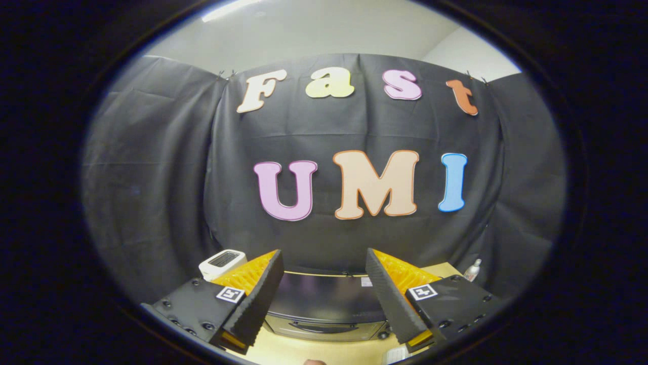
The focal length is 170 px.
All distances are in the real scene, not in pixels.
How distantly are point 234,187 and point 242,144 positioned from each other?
25.8 centimetres

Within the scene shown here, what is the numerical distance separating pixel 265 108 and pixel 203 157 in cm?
48.3

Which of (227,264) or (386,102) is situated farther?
(386,102)

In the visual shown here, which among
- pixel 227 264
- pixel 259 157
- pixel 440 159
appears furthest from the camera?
pixel 259 157

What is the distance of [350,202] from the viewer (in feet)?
2.22

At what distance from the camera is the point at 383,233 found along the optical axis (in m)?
0.68

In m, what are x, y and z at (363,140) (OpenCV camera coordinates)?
(0.143, -0.232, 0.647)

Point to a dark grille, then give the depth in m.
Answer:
(221, 262), 0.494 m

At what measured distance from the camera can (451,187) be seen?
2.005 ft

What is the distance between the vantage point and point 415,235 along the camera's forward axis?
2.167 ft

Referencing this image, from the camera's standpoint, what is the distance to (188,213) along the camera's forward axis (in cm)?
65.4

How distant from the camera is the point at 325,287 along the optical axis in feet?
1.25

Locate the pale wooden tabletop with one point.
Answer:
[324, 352]

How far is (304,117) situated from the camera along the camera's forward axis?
689 millimetres

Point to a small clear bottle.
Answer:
(472, 270)

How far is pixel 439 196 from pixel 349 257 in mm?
526

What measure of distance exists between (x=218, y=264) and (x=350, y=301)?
0.51m

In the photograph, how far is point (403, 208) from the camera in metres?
0.65

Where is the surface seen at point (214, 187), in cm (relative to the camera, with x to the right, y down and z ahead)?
(-64.2, -1.3, 78.1)

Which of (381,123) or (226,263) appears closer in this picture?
(226,263)
